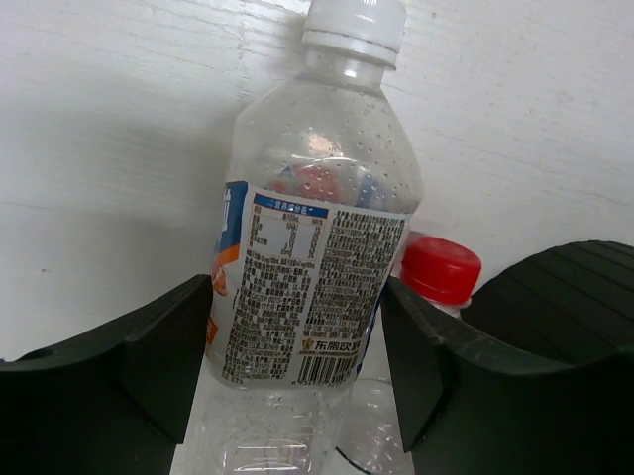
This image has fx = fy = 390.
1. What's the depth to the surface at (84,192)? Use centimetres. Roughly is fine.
I'd estimate 16 centimetres.
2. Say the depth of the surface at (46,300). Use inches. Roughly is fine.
7 inches, roughly.
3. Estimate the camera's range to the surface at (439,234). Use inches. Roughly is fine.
Somewhere near 8 inches.
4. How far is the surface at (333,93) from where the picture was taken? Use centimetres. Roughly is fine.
It's about 12 centimetres away.
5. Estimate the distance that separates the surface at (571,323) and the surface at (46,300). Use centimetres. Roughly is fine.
I get 24 centimetres.
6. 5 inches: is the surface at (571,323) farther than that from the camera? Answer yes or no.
Yes
